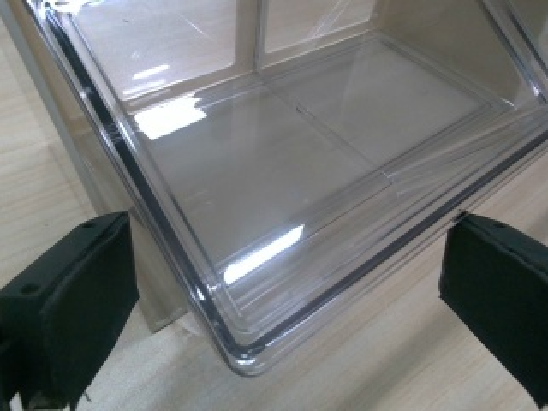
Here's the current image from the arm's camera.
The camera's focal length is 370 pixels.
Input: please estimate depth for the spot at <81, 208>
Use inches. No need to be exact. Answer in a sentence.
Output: The camera is separated from the spot at <81, 208> by 7 inches.
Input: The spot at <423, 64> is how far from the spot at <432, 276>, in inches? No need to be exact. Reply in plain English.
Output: Straight-line distance, the spot at <432, 276> to the spot at <423, 64>: 7 inches.
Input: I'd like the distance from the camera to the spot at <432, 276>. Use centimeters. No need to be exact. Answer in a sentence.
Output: The spot at <432, 276> sits 17 centimeters from the camera.
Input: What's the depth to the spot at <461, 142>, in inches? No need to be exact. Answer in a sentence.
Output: The range from the camera to the spot at <461, 142> is 9 inches.
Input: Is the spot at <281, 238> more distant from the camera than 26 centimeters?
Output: no
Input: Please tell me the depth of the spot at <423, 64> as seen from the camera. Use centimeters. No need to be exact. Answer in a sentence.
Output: From where the picture was taken, the spot at <423, 64> is about 28 centimeters away.
